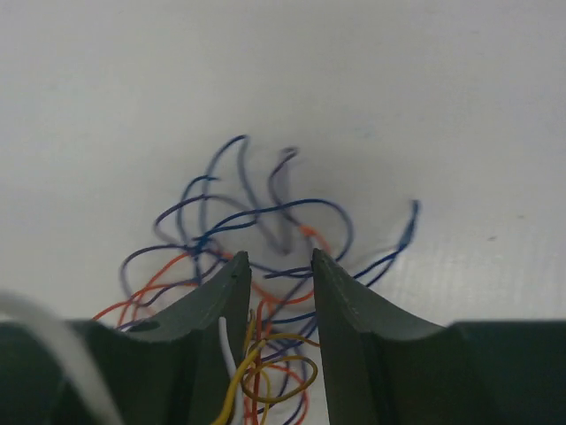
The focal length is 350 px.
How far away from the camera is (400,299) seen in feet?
0.554

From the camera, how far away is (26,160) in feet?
0.675

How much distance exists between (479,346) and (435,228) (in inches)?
5.77

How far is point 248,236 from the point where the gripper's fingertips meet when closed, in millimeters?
38

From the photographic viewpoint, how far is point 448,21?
172 millimetres

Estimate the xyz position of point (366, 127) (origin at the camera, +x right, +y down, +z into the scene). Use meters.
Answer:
(0.042, -0.046, 0.176)

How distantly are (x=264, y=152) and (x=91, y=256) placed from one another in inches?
4.55

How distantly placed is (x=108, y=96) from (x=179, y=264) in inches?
4.19

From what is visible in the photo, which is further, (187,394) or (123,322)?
(123,322)

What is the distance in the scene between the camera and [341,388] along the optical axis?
0.286ft

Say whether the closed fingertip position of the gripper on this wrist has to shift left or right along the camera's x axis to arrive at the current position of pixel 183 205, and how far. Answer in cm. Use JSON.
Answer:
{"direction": "left", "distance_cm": 5.4}

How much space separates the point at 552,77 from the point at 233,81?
0.158m

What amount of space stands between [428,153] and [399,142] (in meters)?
0.015

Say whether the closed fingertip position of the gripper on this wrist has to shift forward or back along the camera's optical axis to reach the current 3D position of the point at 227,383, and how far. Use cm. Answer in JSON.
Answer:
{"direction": "back", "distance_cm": 5.3}

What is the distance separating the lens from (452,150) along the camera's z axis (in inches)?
6.64

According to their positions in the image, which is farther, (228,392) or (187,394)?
(228,392)

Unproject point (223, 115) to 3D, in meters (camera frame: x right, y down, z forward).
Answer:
(-0.033, -0.055, 0.188)

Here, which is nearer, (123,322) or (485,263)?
(485,263)

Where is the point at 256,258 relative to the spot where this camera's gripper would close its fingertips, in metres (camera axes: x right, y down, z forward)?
(-0.013, 0.004, 0.032)

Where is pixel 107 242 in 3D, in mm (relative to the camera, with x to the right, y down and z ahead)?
(-100, 14, 195)

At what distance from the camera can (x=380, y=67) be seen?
6.93 inches

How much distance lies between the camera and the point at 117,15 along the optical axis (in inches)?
7.91

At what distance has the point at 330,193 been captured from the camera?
17.7 centimetres

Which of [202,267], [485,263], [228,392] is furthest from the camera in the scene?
[202,267]

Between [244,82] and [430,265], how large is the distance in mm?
135

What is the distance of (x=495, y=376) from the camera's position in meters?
0.031

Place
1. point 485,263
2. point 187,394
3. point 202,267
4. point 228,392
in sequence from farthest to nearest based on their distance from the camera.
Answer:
point 202,267 → point 485,263 → point 228,392 → point 187,394
